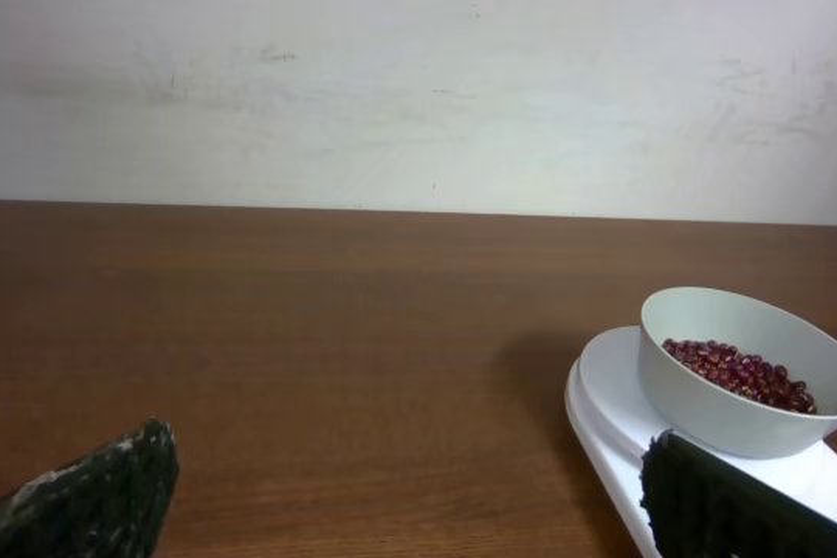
the bowl at 757,431 side relative to gripper (left/right) = Right.
fingertip-to-scale at 616,420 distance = 234 millimetres.
